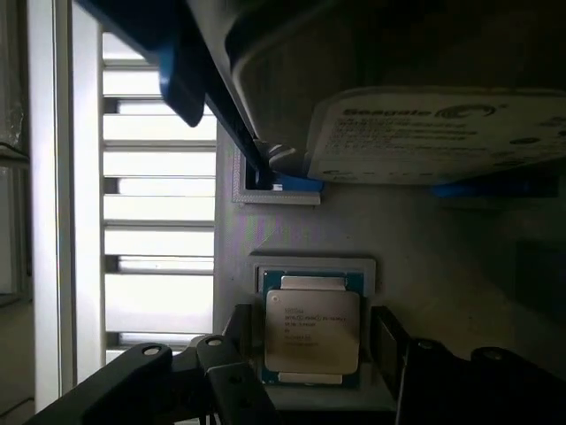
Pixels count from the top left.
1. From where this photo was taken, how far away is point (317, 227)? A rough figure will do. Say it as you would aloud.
one hundred sixty-five millimetres
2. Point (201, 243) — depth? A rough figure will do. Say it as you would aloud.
one hundred seventy-five millimetres
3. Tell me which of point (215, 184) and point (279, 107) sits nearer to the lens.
point (279, 107)
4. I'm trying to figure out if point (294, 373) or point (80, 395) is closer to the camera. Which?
point (80, 395)
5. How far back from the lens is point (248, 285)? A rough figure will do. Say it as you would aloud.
one hundred sixty-three millimetres
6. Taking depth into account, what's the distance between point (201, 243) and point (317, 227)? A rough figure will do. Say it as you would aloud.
fifty-nine millimetres
